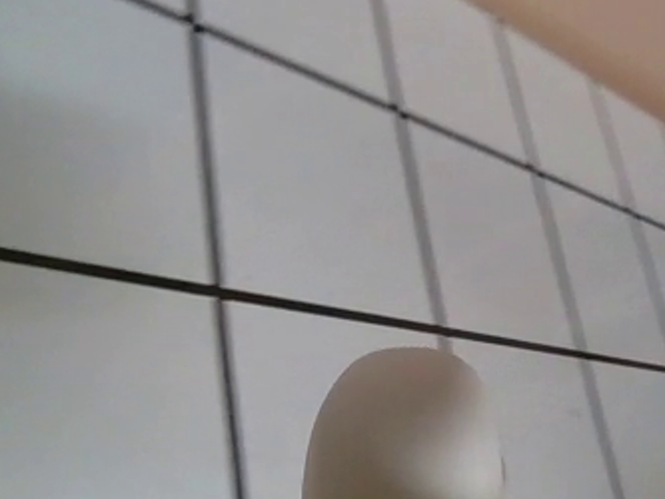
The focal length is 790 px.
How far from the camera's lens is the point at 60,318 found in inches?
7.92

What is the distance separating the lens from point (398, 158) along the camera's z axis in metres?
0.328

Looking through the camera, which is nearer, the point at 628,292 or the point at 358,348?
the point at 358,348

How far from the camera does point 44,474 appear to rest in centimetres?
18.1

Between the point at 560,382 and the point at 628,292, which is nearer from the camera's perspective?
the point at 560,382

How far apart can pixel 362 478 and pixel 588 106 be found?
17.85 inches

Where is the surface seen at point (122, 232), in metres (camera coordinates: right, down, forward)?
(-0.058, -0.004, 0.224)

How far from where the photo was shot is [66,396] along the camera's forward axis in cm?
19.3

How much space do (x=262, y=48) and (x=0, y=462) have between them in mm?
179

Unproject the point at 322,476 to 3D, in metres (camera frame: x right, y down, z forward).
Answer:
(-0.001, 0.023, 0.078)

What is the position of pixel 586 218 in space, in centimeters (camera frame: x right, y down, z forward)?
(13.7, -1.7, 42.3)

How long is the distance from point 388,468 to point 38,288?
0.150 meters

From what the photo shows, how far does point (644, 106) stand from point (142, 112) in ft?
1.426

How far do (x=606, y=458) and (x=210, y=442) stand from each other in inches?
8.03

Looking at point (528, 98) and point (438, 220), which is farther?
point (528, 98)

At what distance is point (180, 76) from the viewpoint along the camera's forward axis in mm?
265

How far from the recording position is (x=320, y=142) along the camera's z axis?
0.982 feet

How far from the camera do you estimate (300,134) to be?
0.293 metres

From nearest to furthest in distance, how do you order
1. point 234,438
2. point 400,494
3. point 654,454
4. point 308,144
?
point 400,494
point 234,438
point 308,144
point 654,454

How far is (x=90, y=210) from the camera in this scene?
221mm

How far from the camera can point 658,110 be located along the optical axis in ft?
1.904

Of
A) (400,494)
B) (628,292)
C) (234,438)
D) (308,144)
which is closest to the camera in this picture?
(400,494)

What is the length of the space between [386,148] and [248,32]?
0.229 ft
